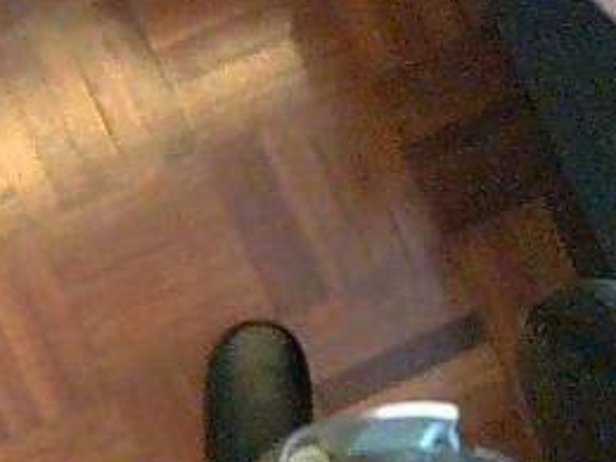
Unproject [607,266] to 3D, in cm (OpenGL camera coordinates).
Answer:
(19.7, -2.5, -68.0)

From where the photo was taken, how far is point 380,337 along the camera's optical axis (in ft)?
2.147

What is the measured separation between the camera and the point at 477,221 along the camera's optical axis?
2.198ft

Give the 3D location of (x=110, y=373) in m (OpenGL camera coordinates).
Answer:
(-0.133, -0.095, -0.624)

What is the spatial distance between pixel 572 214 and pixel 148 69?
302 mm

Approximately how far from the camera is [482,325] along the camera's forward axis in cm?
66.6

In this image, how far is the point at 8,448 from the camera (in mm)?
612

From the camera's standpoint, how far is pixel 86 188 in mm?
629

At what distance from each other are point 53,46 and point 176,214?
0.466 feet

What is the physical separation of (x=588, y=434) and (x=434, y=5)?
0.606 meters

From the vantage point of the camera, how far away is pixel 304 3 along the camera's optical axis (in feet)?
2.169

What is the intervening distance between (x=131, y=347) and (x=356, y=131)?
0.689ft

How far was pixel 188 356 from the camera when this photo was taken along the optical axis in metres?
0.632

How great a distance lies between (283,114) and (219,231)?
90mm

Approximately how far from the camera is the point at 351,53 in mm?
664

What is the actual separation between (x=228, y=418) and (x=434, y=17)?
30.3 centimetres

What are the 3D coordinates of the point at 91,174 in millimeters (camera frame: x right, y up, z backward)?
(-146, 38, -630)

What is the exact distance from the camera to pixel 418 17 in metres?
0.671
